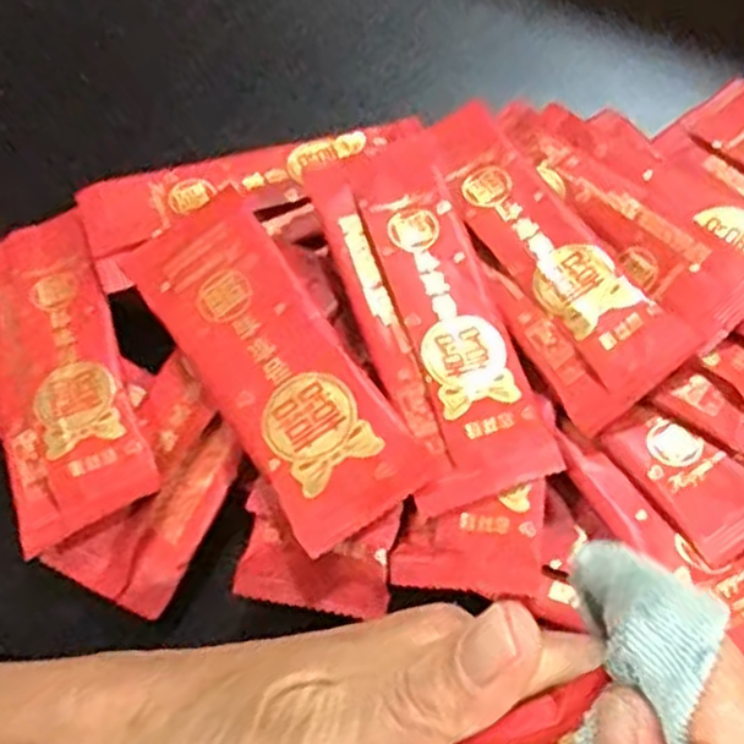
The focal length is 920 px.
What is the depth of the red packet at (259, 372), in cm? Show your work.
Edge pixels: (172, 223), (380, 519)
Physical size ~ 12.1 cm
Size in pixels = sqrt((380 - 172)**2 + (519 - 223)**2) = 362 px
Depth = focal length * physical size / size in pixels = 920 * 12.1 / 362 = 30.8 cm
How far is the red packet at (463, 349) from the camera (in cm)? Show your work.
Edge pixels: (371, 153), (494, 496)
Physical size ~ 12.4 cm
Size in pixels = sqrt((494 - 371)**2 + (496 - 153)**2) = 364 px
Depth = focal length * physical size / size in pixels = 920 * 12.4 / 364 = 31.3 cm
